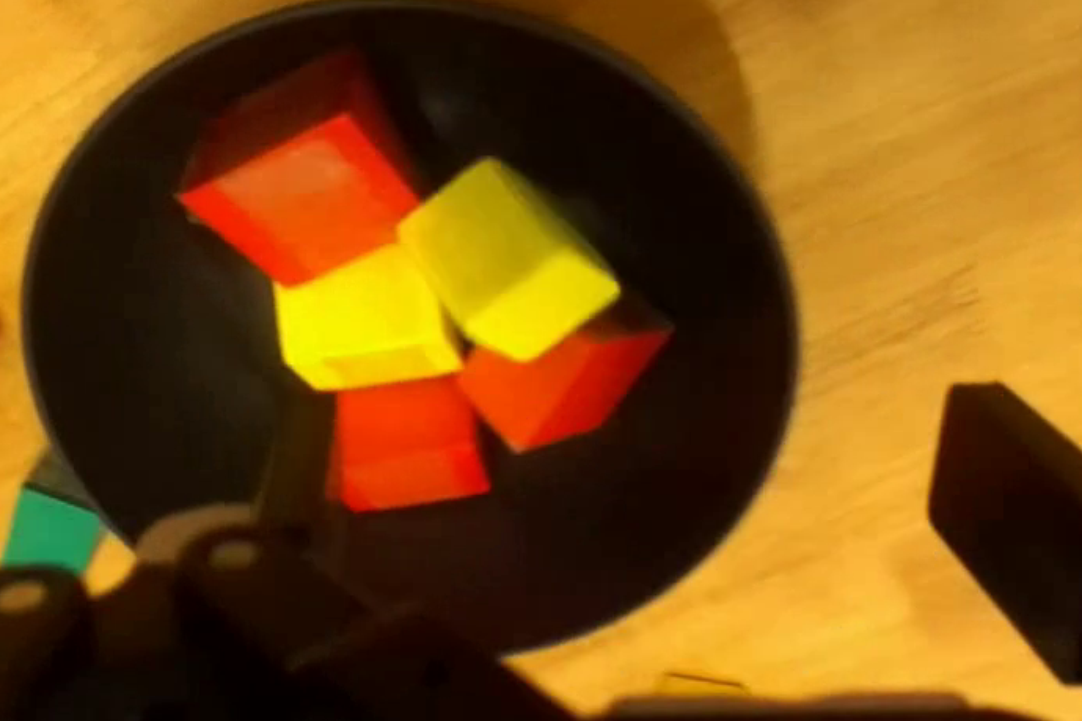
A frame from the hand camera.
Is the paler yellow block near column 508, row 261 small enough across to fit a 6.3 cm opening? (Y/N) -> Y
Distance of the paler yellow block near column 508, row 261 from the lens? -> Roughly 10.0 in.
